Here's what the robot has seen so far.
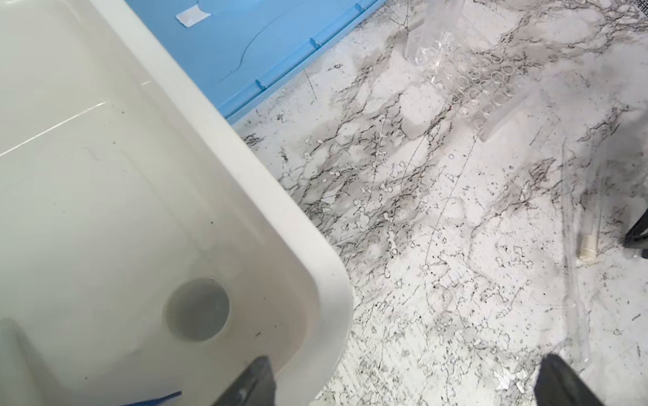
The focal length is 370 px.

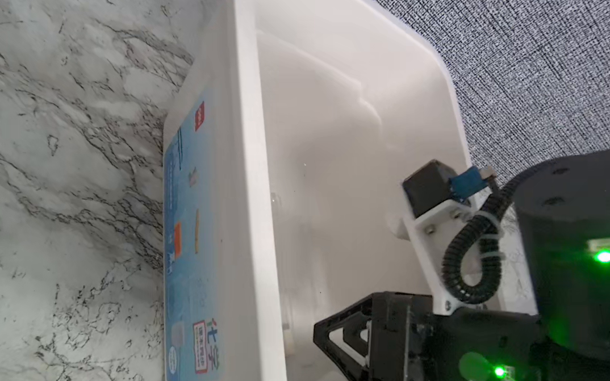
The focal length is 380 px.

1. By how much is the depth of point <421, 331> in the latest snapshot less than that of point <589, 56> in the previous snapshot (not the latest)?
187 mm.
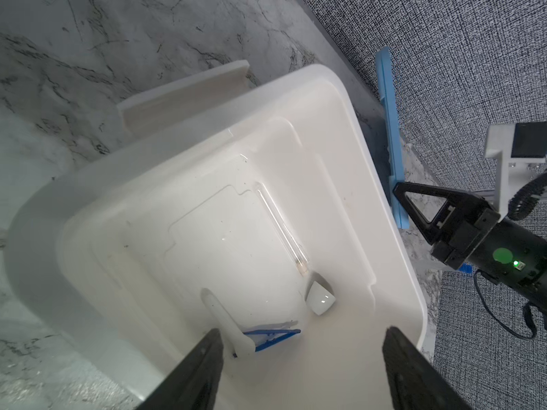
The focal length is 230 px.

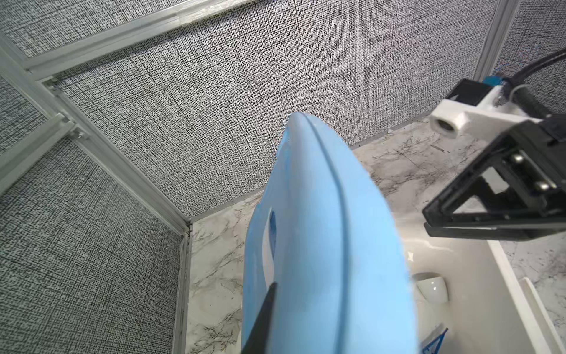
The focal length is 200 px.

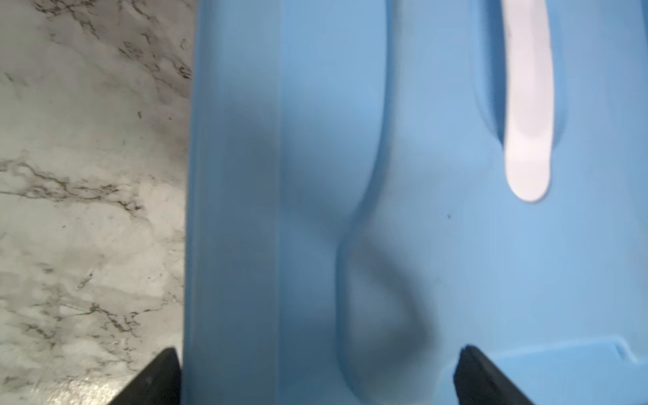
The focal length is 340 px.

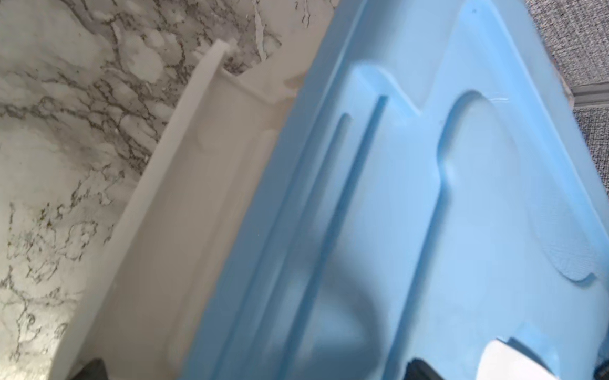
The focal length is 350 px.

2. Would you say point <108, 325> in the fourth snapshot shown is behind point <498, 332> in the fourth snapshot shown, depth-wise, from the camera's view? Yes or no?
Yes.
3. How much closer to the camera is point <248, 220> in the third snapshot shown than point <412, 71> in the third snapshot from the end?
327 mm.
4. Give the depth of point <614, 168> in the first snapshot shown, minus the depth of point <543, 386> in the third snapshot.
-144 mm.
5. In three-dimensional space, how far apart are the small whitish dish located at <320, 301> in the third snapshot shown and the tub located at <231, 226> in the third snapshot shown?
About 184 mm.
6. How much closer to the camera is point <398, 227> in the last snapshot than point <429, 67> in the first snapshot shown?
298 mm.
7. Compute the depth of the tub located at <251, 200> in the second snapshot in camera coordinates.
About 170 mm.
